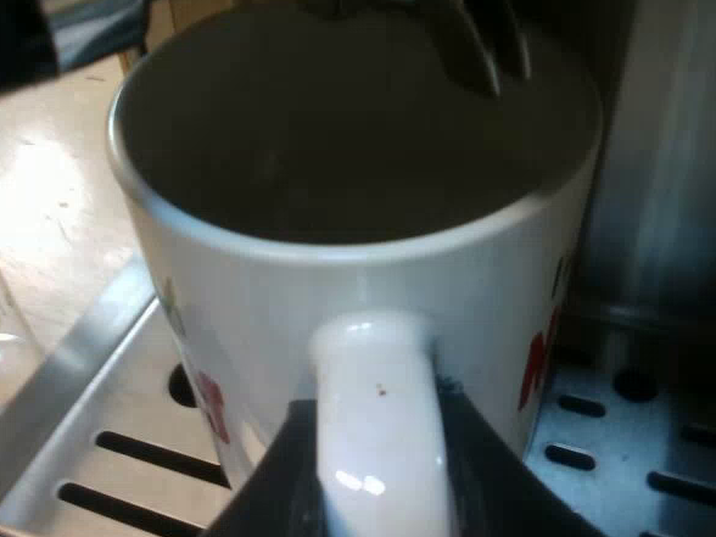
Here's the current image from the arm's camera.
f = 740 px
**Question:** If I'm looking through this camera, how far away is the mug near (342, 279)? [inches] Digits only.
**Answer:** 4.0

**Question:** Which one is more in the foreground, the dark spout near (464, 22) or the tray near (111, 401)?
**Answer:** dark spout

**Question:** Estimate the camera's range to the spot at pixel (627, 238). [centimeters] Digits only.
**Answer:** 18.3

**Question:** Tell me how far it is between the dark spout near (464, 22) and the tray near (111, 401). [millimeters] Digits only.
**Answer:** 144

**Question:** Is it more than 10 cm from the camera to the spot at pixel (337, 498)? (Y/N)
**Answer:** N.

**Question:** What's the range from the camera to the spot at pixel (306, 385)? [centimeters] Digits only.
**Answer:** 11.6

